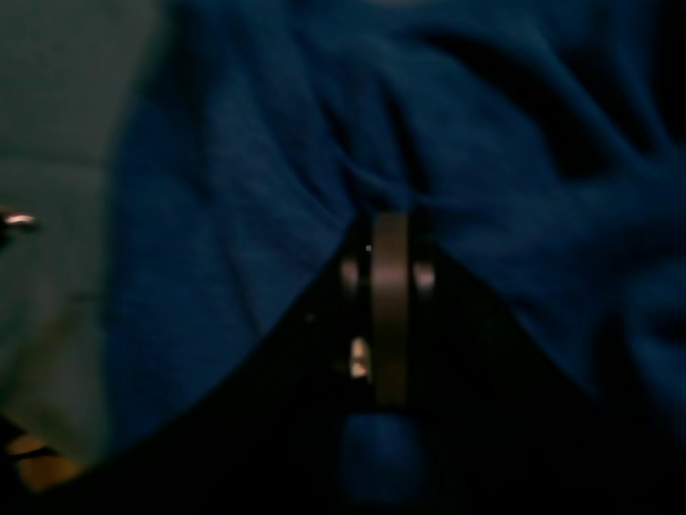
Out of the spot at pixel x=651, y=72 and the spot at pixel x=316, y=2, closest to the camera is the spot at pixel x=651, y=72.
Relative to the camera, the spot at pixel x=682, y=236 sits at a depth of 103 millimetres.
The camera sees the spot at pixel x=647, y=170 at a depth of 109 millimetres.
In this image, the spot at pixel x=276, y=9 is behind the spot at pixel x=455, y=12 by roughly 47 millimetres.
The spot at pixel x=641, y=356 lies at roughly 103 millimetres from the camera.
